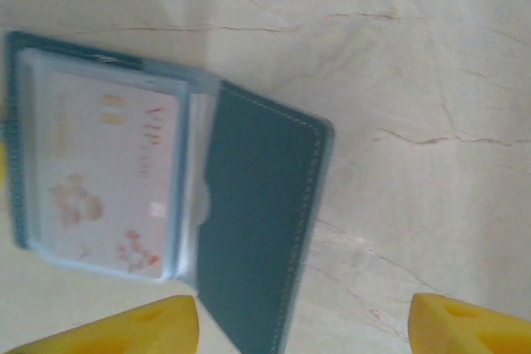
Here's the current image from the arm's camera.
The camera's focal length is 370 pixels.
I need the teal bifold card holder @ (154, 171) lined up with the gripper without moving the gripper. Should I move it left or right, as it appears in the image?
right
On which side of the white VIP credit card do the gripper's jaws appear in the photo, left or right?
right
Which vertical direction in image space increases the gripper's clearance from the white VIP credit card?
down
